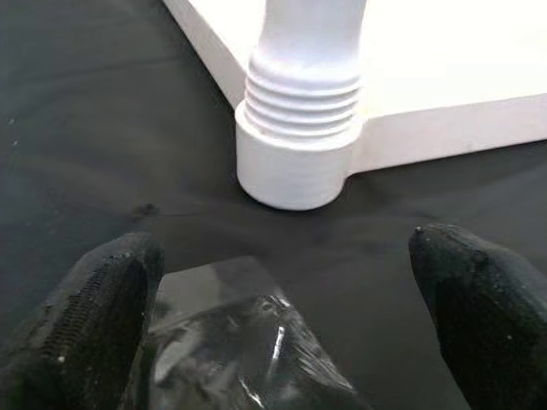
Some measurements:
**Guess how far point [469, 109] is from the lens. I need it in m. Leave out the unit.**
0.199

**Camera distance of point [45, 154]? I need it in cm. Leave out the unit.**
20.4

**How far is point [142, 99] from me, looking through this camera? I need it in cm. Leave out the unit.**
25.0

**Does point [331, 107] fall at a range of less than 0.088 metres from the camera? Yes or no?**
no

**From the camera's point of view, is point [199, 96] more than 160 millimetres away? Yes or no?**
yes

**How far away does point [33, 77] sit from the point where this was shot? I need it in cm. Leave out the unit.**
26.4

